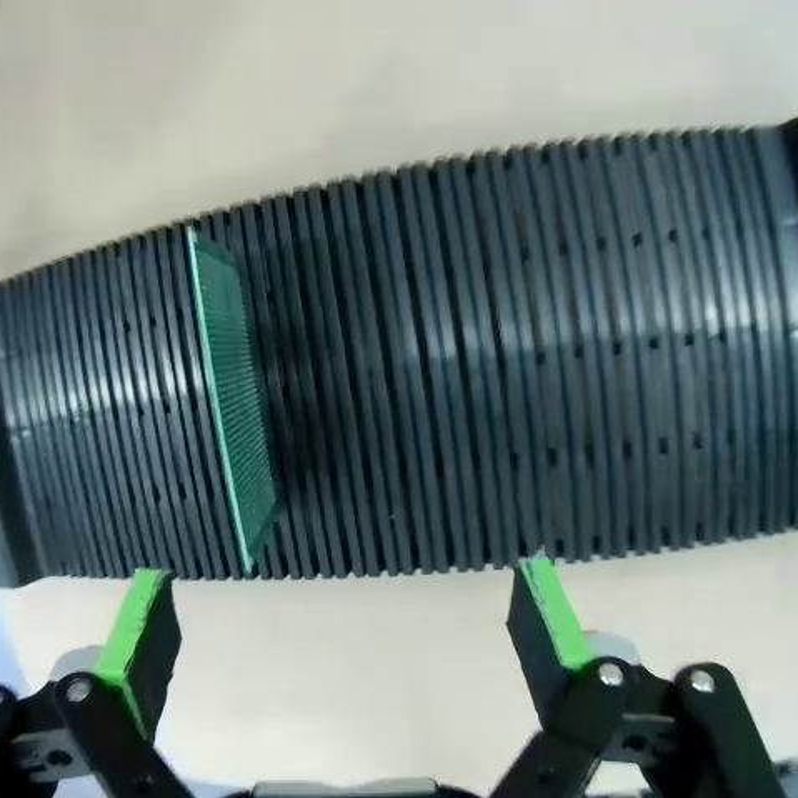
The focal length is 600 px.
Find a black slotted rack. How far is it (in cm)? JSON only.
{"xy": [587, 349], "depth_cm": 22.6}
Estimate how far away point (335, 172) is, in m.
0.27
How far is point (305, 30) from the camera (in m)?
0.26
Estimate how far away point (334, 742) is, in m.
0.30
